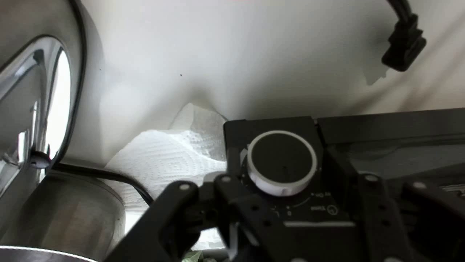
If a pointer landed on the black plug at (407, 41) when it was meant for the round knob at (281, 155), which direction would correct it, right or left?
Answer: Left.
Does nudging the round knob at (281, 155) on its right side, as the camera sees it, move it closer or farther, relative to the black plug at (407, 41)?
Answer: Farther.
